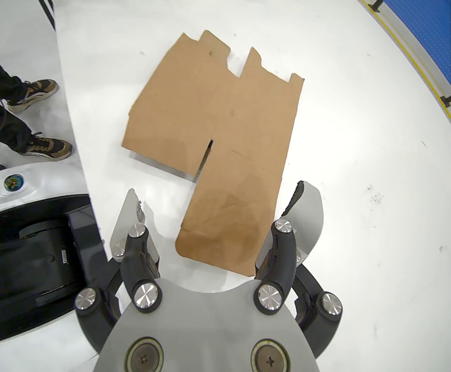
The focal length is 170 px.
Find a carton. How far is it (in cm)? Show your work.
Location: (228, 105)
Edges: (127, 122), (282, 170)
Size in pixels = √((282 − 127)² + (170 − 122)²) = 162 px
Real size ≈ 15.9 cm
Distance from the camera = focal length × real size ÷ size in pixels = 170 × 15.9 ÷ 162 = 16.7 cm
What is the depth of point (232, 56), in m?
0.214
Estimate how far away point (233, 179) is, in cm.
16.3
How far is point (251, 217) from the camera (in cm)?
15.9
